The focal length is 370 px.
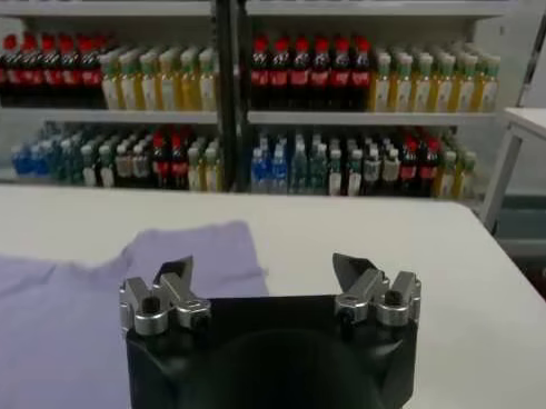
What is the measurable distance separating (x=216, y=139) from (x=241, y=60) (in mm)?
397

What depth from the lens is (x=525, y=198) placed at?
6.963 feet

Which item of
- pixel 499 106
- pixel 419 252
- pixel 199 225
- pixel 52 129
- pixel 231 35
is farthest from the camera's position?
pixel 52 129

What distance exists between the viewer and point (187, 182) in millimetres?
1489

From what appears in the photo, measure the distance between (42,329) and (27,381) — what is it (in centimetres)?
6.0

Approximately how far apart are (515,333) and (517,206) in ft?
7.058

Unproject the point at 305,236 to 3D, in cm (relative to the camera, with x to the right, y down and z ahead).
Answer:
(4.4, 4.4, 50.6)

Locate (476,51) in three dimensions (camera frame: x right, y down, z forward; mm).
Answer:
(743, -558, 1343)

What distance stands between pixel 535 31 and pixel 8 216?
4.676 feet

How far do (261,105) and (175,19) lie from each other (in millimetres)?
558

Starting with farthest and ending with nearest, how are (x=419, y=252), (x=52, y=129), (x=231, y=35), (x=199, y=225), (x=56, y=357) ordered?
(x=52, y=129), (x=231, y=35), (x=199, y=225), (x=419, y=252), (x=56, y=357)

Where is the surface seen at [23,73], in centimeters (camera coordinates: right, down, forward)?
(-91.0, -47.7, 134.1)

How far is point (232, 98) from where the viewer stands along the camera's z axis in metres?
1.248

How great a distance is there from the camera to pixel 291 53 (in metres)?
1.307

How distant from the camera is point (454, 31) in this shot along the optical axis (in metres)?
1.514

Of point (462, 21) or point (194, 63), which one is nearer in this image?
point (194, 63)

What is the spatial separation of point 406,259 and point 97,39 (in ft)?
4.647

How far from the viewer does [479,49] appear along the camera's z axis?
1397 millimetres

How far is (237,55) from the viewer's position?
118.5 centimetres

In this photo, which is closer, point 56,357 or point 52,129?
point 56,357

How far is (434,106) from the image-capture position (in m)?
1.315

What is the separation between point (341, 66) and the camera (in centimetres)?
128.4

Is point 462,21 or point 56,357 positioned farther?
point 462,21
